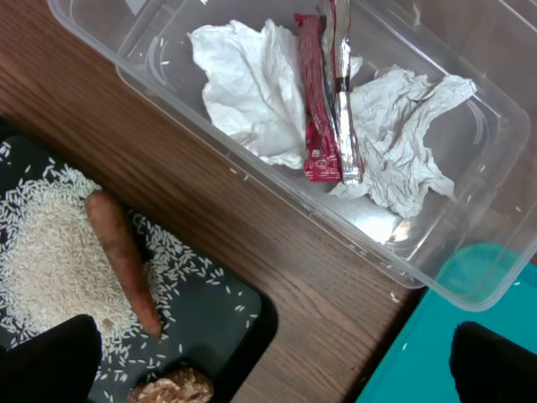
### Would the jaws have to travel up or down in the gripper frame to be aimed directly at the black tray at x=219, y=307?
Down

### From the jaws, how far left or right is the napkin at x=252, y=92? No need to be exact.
0.02 m to the left

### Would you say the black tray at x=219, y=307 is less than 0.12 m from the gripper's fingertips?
No

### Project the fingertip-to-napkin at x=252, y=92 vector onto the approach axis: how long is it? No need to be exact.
0.23 m

